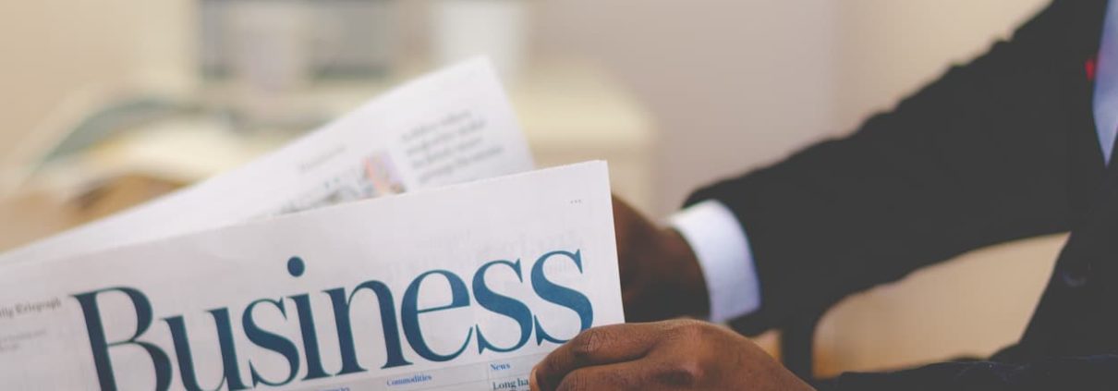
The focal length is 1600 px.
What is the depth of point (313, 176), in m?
0.91
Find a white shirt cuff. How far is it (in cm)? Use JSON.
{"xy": [722, 258], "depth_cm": 105.9}
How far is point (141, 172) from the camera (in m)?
1.49
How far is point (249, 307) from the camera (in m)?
0.80
